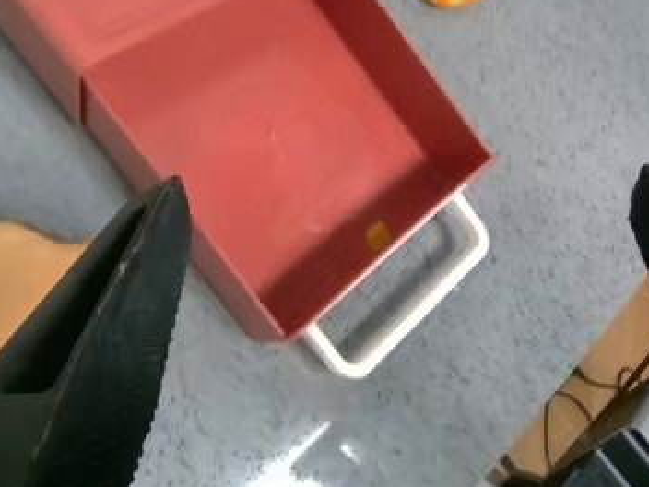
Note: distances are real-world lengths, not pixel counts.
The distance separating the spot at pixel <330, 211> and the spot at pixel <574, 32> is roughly 33 cm.
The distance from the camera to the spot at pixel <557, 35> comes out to 54 cm.
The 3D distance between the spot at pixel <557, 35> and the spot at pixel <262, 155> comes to 33 cm.
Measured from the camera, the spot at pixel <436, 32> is 49 cm away.
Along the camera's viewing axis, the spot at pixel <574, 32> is 55 cm out.
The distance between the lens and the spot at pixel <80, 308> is 9 cm.
